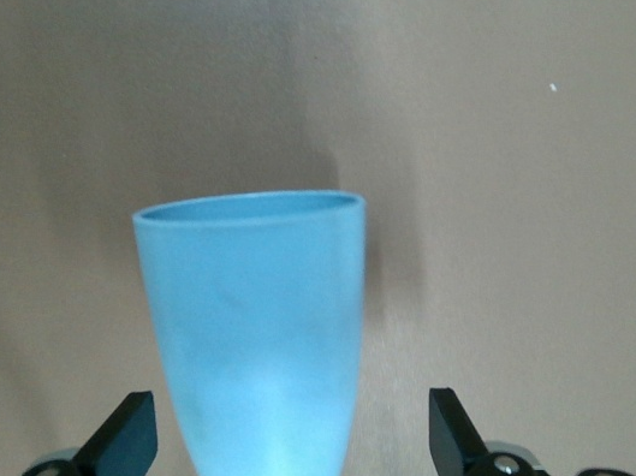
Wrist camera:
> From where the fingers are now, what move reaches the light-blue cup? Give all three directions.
left: 0.9 cm, up: 5.1 cm, back: 3.1 cm
